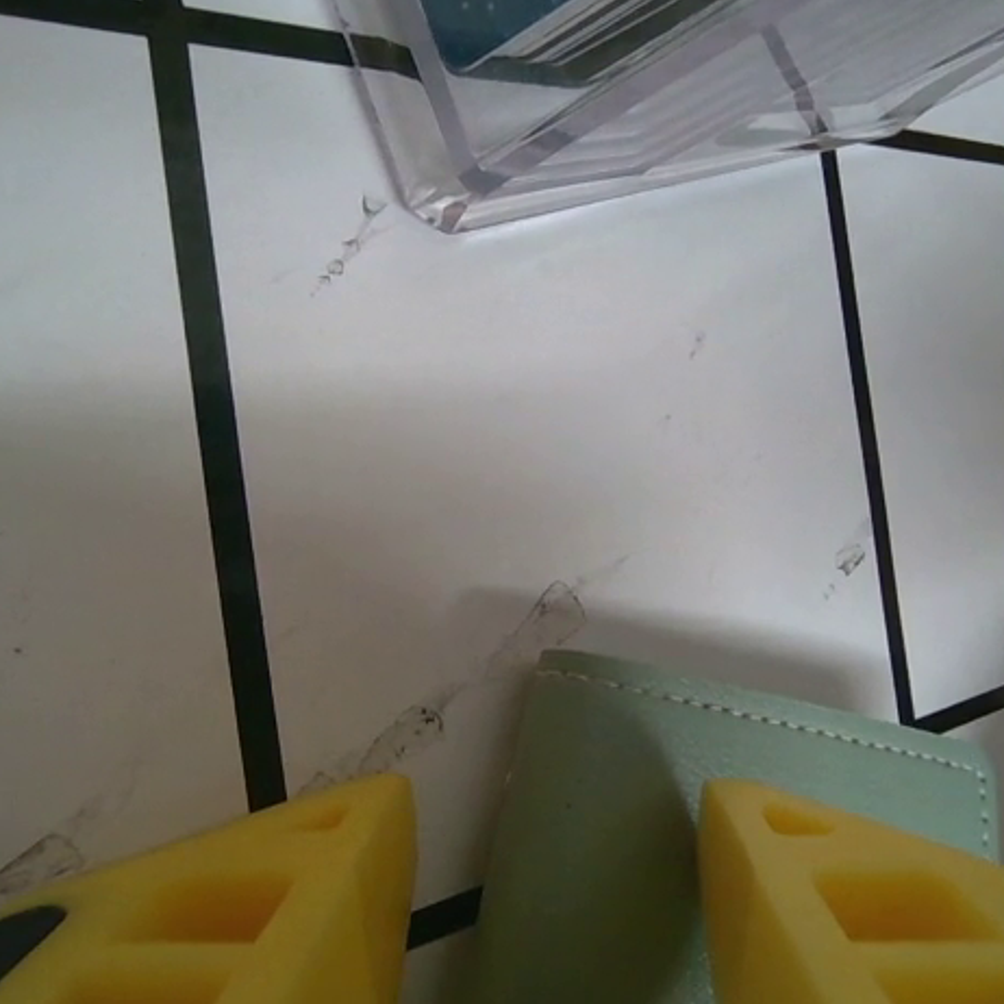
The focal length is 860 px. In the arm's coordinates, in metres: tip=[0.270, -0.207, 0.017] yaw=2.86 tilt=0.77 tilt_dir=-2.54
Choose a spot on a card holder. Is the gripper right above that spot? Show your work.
Card holder: pixel (811, 748)
Where the gripper would land: (558, 817)
Gap right in the image: about 0.032 m
Gap up in the image: about 0.006 m
Image right, in the arm's axes = (cos(yaw), sin(yaw)) = (cos(2.86), sin(2.86)) = (-0.961, 0.278)
Image up, in the arm's axes = (-sin(yaw), cos(yaw)) = (-0.278, -0.961)
Move = gap right * image right + gap up * image up = 0.032 * (-0.961, 0.278) + 0.006 * (-0.278, -0.961) = (-0.032, 0.003) m
Target = tip + move = (0.270, -0.207) + (-0.032, 0.003) = (0.238, -0.204) m
Distance to move = sqrt((-0.032)^2 + 0.003^2) = 0.032 m
Lined up (within 0.02 m)? 0.032 >= 0.02, so no
